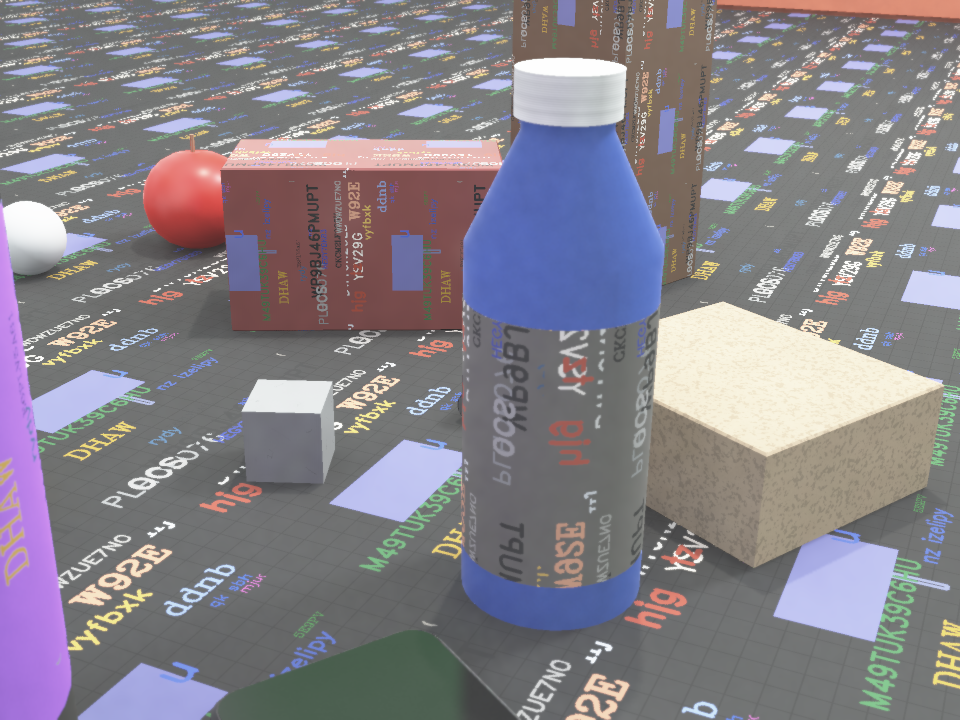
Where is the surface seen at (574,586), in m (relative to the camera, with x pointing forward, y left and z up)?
(0.349, -0.028, -0.067)

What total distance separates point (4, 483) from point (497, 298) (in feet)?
0.46

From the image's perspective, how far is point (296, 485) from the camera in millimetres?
436

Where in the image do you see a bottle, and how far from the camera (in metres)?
(559, 359), 0.321 metres

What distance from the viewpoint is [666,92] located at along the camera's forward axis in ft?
1.96

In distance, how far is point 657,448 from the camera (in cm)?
41.1

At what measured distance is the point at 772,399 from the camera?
40.8cm

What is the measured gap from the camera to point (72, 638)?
1.144ft

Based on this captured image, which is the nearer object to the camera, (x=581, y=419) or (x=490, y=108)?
(x=581, y=419)

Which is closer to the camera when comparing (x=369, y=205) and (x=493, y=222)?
(x=493, y=222)

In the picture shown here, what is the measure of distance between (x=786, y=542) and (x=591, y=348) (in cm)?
12.0

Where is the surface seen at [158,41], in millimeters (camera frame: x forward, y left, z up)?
(1484, 401, 397)

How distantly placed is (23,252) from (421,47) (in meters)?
0.91

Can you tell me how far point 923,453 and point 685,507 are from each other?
3.70 inches

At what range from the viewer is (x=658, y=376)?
42.6 cm

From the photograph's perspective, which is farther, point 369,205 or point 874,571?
point 369,205

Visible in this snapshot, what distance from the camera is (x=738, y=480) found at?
38.3 centimetres

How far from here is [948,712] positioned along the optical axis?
32.3 cm
